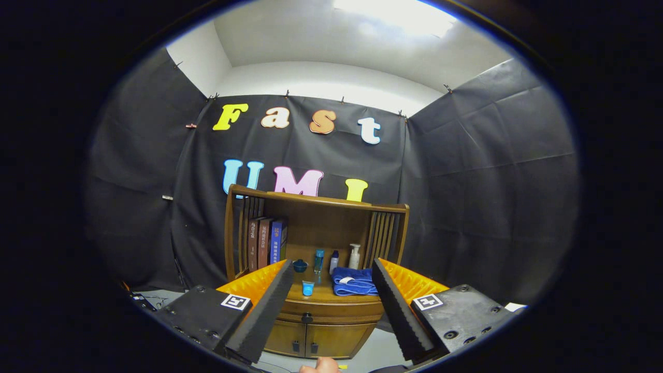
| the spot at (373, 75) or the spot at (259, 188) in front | The spot at (259, 188). |
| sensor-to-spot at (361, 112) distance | 1.28m. |
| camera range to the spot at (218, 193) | 1.03m. |
